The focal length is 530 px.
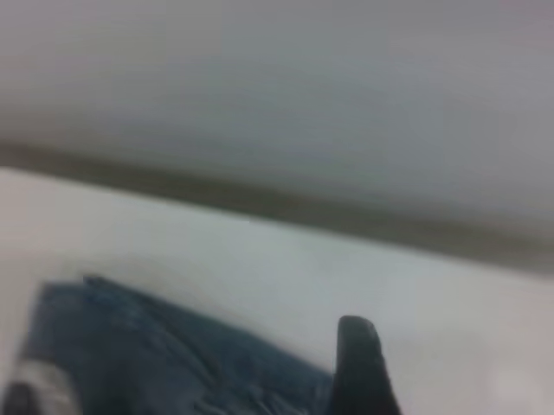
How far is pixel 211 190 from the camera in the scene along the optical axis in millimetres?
573

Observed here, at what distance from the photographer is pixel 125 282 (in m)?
0.505

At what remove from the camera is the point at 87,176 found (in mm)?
585

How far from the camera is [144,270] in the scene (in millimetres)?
508

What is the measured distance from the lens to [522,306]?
19.01 inches

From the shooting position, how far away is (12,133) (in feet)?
1.960

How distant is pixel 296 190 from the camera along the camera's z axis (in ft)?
1.816

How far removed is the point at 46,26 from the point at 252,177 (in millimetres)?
240

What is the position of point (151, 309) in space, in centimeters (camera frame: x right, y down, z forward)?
(-11.3, 9.2, 49.4)

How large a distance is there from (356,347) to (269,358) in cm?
38.7

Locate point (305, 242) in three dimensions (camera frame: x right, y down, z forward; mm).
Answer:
(32, 30, 509)

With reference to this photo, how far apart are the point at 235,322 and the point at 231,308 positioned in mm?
13

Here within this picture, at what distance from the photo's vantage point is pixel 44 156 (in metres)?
0.596

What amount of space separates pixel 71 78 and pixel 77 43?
6.0 centimetres

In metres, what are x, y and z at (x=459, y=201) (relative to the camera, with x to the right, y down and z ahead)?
(0.183, -0.011, 0.518)

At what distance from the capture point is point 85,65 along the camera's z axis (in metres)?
0.447

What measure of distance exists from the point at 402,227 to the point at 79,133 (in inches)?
14.14

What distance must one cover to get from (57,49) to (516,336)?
0.465 m
